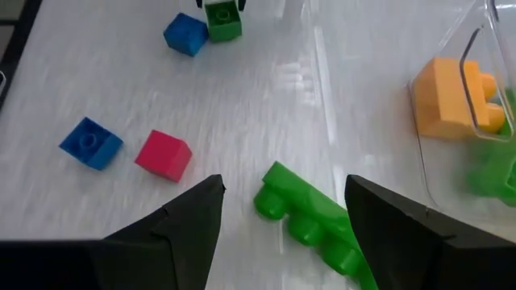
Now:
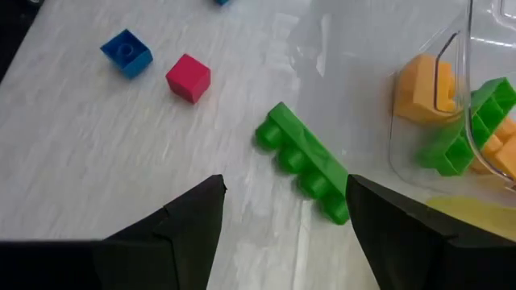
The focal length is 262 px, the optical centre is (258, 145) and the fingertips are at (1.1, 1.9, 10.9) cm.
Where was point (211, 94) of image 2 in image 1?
[195, 164]
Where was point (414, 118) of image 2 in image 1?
[448, 135]
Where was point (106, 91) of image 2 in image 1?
[76, 190]
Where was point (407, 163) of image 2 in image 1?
[453, 193]
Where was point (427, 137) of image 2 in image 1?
[473, 156]
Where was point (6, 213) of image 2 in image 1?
out of view
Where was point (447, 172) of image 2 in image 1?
[514, 201]
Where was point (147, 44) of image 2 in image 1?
[112, 128]
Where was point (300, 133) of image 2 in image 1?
[305, 195]
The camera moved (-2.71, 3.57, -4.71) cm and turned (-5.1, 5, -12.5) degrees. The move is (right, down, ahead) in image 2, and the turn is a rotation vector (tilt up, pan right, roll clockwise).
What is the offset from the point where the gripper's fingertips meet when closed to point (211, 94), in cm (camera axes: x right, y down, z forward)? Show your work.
Match in image 1: (195, 164)
Lens distortion: small
Corrected for the turn = (195, 164) rotated by (5.1, -5, 12.5) degrees = (170, 124)
Parallax in x = 170 - 211 = -41 px
Pixels from centre = 170 - 258 = -88 px
Depth = (focal length * move right - pixels from centre * move ahead) / parallax = (262 * (-2.71) - (-88) * (-4.71)) / (-41) = (-710.02 - 414.48) / (-41) = -1124.5 / (-41) = 27.4 cm
Right of the camera = (x - centre x) * depth / focal length = (211 - 258) * 27.4 / 262 = -4.9 cm
Down from the camera = (y - centre y) * depth / focal length = (94 - 145) * 27.4 / 262 = -5.3 cm
From the fingertips = (right, down, depth) - fingertips = (-4.9, -5.3, 27.4) - (1.1, 1.9, 10.9) = (-6.0, -7.2, 16.5) cm
Between the fingers? no
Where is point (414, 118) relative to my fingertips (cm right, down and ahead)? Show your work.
Match in image 1: (448, 135)
Lens distortion: small
Corrected for the turn = (448, 135) rotated by (5.1, -5, 12.5) degrees = (416, 150)
Parallax in y = 150 - 118 = 32 px
Pixels from centre = 150 - 145 = 5 px
Depth = (focal length * move down - pixels from centre * move ahead) / parallax = (262 * 3.57 - 5 * (-4.71)) / 32 = (935.34 - (-23.55)) / 32 = 958.89 / 32 = 30.0 cm
Right of the camera ≈ 18.1 cm
Down from the camera ≈ -3.2 cm
From the fingertips = (right, down, depth) - fingertips = (18.1, -3.2, 30.0) - (1.1, 1.9, 10.9) = (17.0, -5.1, 19.1) cm
Between the fingers? no
